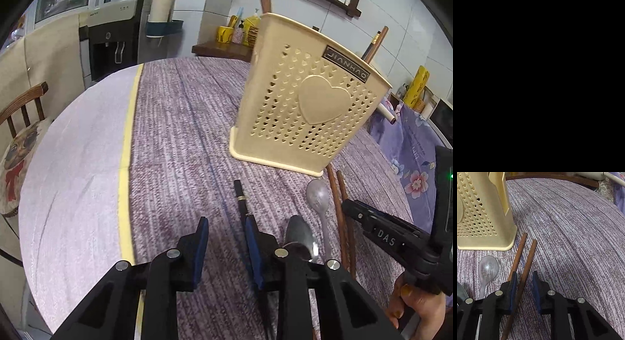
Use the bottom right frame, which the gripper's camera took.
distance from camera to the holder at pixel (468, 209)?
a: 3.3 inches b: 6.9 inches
a: 3.3 inches
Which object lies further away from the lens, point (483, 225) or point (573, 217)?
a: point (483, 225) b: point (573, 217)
b: point (573, 217)
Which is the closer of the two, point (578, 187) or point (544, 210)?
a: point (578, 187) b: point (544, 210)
b: point (544, 210)
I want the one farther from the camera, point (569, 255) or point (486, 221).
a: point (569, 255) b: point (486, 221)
a: point (569, 255)
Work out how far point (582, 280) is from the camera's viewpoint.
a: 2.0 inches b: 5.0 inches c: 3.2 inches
b: 5.0 inches
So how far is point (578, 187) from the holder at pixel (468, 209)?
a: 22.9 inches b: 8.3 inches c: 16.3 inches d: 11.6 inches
c: 16.3 inches
